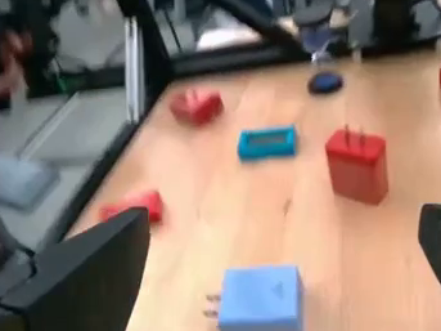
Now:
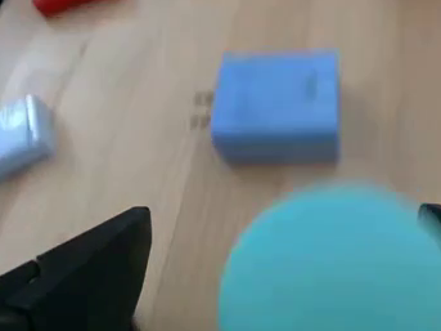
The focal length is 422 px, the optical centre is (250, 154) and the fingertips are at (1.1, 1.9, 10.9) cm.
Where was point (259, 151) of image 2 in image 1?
out of view
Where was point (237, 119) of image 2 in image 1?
[235, 310]
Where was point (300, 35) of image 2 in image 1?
[277, 252]
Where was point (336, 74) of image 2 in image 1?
[298, 279]
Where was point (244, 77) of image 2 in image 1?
[240, 281]
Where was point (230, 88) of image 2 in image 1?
[231, 288]
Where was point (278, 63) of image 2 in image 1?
[261, 273]
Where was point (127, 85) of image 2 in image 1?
[162, 288]
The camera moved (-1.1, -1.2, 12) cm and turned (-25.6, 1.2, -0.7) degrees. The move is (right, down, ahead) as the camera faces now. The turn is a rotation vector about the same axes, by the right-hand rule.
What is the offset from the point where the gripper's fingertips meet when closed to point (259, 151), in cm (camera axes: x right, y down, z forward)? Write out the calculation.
In image 1: out of view, so can't triangulate
Depth by eye: about 18.8 cm
Right of the camera = (x - centre x) * depth / focal length = (259 - 250) * 18.8 / 422 = 0.4 cm
Down from the camera = (y - centre y) * depth / focal length = (151 - 154) * 18.8 / 422 = -0.1 cm
Offset = (right, down, depth) - fingertips = (0.4, -0.1, 18.8) - (1.1, 1.9, 10.9) = (-0.7, -2.0, 7.9) cm
Would closing now pinch that exact spot? no
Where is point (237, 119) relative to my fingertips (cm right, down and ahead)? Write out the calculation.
In image 1: (235, 310)
Lens distortion: small, but the shift is too small to rely on once the turn is undone
Depth by eye: about 18.2 cm
Right of the camera = (x - centre x) * depth / focal length = (237 - 250) * 18.2 / 422 = -0.6 cm
Down from the camera = (y - centre y) * depth / focal length = (119 - 154) * 18.2 / 422 = -1.5 cm
Offset = (right, down, depth) - fingertips = (-0.6, -1.5, 18.2) - (1.1, 1.9, 10.9) = (-1.7, -3.4, 7.3) cm
Would closing now pinch that exact spot? no
